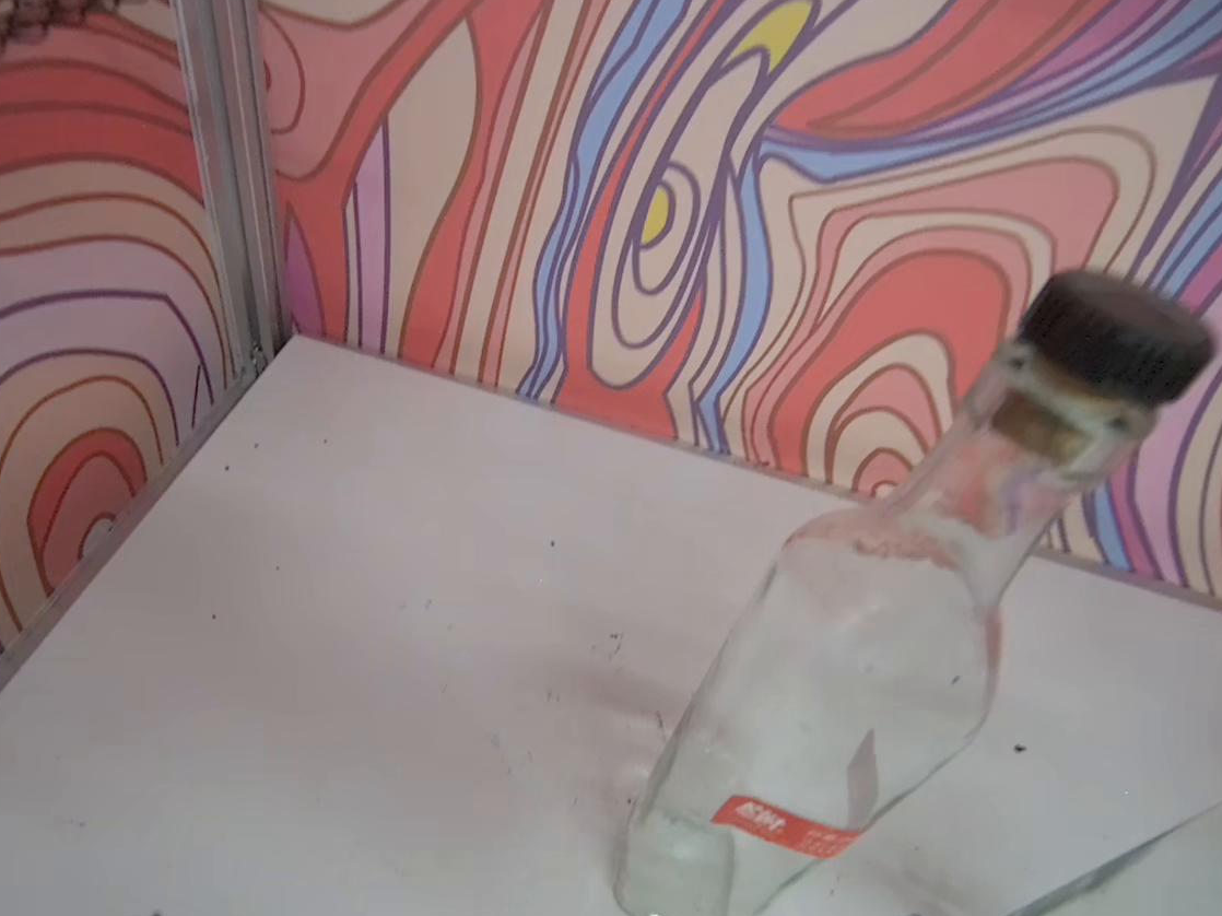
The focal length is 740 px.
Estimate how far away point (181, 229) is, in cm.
46.4
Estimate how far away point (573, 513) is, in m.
0.469
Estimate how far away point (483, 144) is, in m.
0.452
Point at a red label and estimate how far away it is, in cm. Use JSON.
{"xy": [744, 814], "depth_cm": 22.5}
